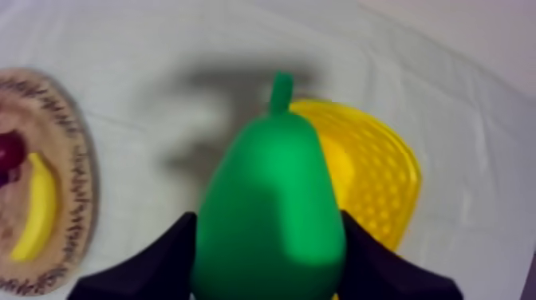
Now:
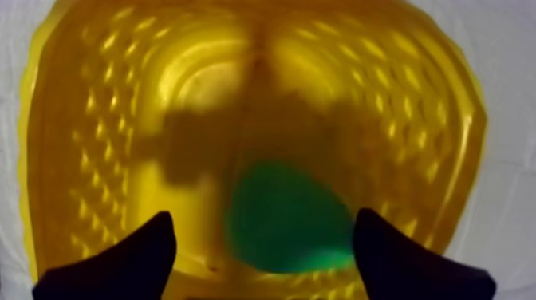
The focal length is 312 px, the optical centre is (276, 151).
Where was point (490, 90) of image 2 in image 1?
[436, 171]
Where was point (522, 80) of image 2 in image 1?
[459, 166]
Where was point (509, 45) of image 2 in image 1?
[450, 145]
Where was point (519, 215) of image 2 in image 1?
[461, 255]
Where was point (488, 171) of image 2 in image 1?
[435, 221]
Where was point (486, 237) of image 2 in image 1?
[436, 267]
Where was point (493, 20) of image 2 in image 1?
[441, 130]
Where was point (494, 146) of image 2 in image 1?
[439, 206]
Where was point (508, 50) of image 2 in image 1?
[450, 148]
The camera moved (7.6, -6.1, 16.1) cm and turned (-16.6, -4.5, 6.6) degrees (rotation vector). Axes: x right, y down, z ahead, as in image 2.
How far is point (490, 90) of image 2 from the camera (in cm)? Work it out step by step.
Match in image 1: (436, 171)
Lens distortion: too large to triangulate
Depth ≈ 21.2 cm
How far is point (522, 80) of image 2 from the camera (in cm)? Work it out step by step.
Match in image 1: (459, 166)
Lens distortion: too large to triangulate
Depth ≈ 21.4 cm
